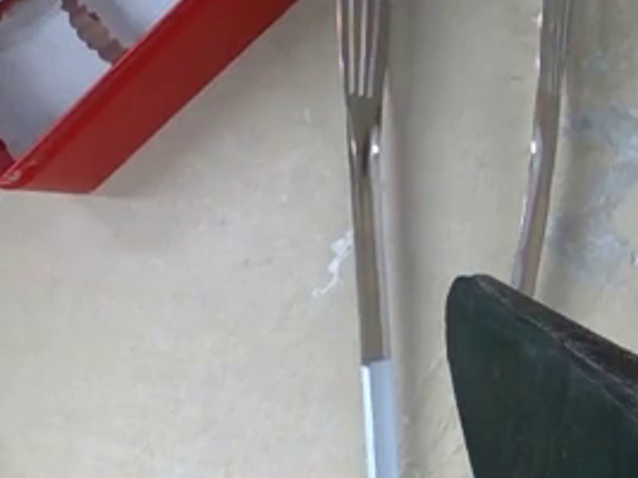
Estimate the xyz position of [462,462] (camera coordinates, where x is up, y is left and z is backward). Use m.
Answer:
(-0.077, -0.047, -0.375)

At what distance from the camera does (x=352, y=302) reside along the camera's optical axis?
15.21 inches

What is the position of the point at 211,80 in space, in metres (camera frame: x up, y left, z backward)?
(0.061, 0.042, -0.399)

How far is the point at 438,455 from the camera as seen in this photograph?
1.239 feet

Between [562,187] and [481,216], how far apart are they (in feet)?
0.092

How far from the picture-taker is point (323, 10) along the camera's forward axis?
1.273 ft

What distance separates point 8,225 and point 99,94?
0.359 feet

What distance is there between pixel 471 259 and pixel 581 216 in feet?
0.126

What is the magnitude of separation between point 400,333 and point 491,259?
1.63 inches

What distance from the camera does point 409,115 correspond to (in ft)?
1.245

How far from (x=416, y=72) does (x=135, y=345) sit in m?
0.152

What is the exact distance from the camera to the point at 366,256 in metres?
0.378

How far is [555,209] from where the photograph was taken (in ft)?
1.200

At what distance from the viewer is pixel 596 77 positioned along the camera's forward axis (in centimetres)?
36.1

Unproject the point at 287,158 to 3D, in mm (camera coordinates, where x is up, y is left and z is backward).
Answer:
(30, 13, -393)

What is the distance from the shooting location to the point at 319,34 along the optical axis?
389mm

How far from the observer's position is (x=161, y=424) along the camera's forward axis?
0.409 metres
